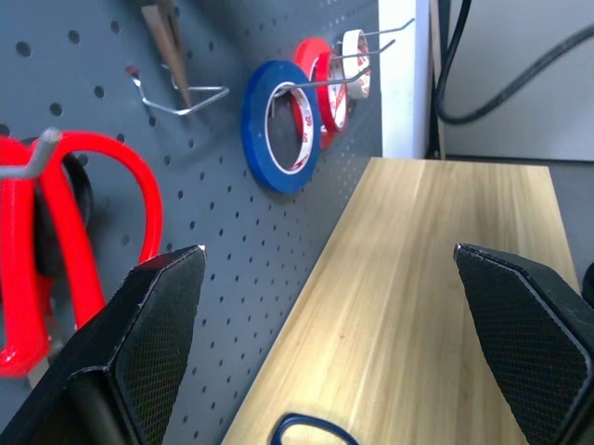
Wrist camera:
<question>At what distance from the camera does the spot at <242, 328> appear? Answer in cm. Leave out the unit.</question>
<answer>32.5</answer>
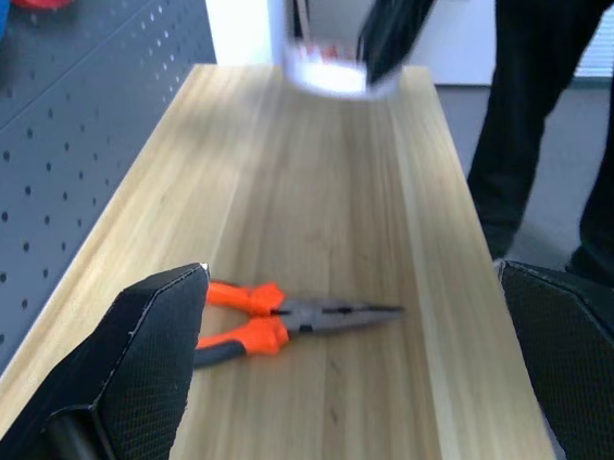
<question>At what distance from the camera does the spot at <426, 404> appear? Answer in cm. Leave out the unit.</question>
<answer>21.1</answer>
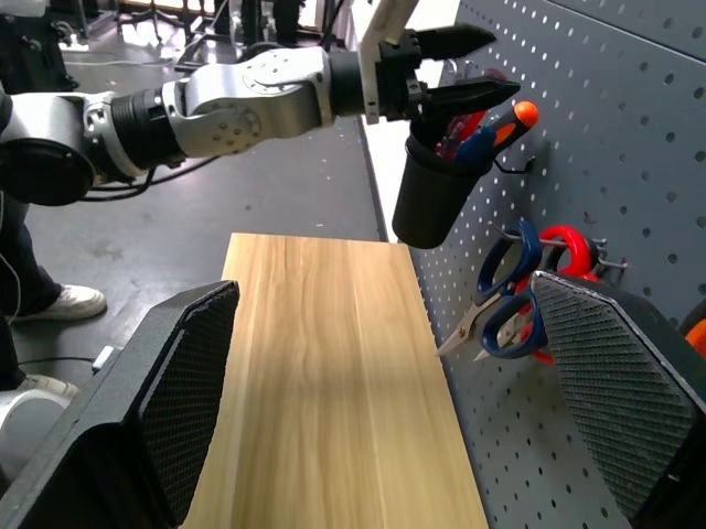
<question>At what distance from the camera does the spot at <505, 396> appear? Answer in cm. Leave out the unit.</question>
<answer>41.1</answer>
